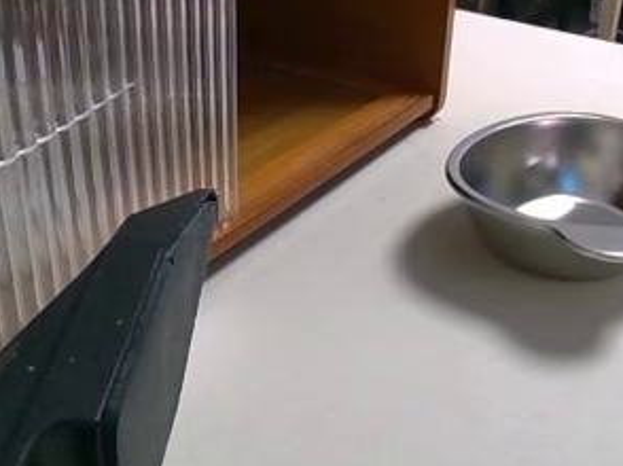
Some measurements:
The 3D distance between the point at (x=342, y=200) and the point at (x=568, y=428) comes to 17.8 centimetres.
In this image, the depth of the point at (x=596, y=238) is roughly 33.6 centimetres.
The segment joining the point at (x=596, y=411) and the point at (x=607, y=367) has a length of 2.8 centimetres.
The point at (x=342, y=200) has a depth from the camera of 42.6 centimetres.
